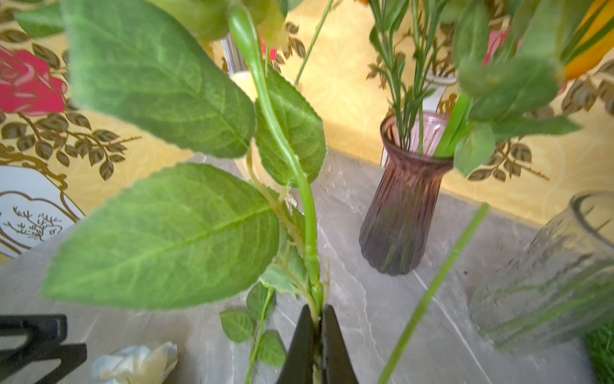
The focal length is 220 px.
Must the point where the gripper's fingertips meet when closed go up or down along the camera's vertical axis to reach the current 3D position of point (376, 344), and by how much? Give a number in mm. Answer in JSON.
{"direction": "down", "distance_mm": 134}

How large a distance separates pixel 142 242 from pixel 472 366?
37.0cm

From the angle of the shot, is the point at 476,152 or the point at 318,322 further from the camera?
the point at 476,152

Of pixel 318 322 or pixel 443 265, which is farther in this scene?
pixel 443 265

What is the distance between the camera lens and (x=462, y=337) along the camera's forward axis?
0.941ft

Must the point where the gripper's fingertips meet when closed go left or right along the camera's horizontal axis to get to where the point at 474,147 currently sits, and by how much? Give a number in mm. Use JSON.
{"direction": "right", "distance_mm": 123}

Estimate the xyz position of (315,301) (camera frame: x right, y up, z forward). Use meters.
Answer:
(0.001, -0.041, 0.087)

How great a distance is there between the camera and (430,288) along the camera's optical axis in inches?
12.99

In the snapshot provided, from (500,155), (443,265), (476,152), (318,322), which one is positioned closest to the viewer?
(318,322)

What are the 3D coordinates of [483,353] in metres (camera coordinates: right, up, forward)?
(0.215, -0.190, 0.274)

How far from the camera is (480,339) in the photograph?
28.4cm

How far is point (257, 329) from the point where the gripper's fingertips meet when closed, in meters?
0.249

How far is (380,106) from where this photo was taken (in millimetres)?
490

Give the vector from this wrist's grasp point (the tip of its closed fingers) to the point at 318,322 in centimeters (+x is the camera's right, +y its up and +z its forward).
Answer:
(0.1, 0.4, -1.2)

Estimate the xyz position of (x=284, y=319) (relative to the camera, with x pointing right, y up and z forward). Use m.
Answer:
(-0.042, -0.167, 0.306)

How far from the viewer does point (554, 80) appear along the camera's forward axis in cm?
11.5

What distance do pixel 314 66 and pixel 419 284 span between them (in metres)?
0.493

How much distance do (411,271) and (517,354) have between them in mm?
142

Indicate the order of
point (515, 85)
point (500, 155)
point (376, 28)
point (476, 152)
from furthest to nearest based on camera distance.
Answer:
1. point (500, 155)
2. point (376, 28)
3. point (476, 152)
4. point (515, 85)

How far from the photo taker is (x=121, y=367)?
223 millimetres

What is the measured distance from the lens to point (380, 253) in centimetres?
32.9

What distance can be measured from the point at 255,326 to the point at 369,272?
0.187 metres

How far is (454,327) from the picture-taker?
0.295 metres

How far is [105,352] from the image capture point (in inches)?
11.08

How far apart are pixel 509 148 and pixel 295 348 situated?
19.91 inches

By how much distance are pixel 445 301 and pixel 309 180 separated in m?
0.341
